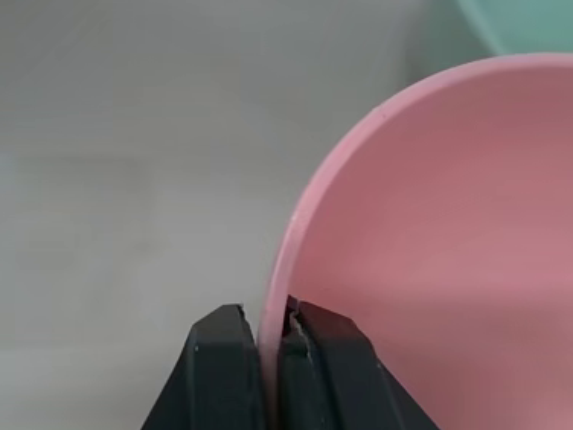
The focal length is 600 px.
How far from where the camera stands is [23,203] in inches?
6.52

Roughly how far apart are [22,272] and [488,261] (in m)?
0.12

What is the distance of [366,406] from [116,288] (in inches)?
4.30

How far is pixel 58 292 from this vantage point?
0.509ft

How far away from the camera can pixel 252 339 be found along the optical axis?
0.256 ft

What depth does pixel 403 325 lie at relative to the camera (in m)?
0.13

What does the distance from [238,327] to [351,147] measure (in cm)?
3.0

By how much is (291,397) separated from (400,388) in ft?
0.04

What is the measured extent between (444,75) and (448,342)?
67 mm

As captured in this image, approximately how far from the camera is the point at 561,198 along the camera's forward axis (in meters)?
0.14

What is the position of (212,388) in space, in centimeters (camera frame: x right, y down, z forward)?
(-0.9, 2.0, 6.8)

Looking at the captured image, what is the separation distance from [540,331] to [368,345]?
8.6 centimetres

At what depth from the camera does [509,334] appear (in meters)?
0.14

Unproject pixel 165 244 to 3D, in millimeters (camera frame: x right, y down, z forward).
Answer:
(-35, 9, 170)

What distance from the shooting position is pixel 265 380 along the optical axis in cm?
7.9

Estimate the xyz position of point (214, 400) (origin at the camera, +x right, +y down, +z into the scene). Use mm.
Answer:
(-8, 21, 66)

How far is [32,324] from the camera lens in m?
0.15

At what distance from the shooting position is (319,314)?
0.08 m
